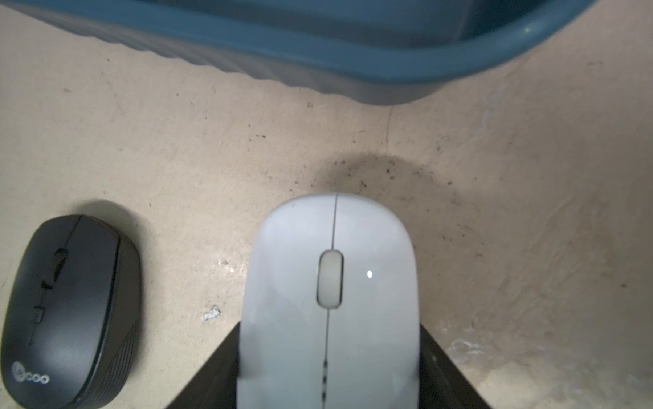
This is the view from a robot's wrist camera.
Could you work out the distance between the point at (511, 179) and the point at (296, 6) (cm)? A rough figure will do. 13 centimetres
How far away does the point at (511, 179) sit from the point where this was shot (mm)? 110 millimetres
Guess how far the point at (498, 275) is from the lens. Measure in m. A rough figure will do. 0.12 metres
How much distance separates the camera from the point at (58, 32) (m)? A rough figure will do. 0.14 metres
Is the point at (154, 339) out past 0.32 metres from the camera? No
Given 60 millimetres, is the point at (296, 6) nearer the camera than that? No
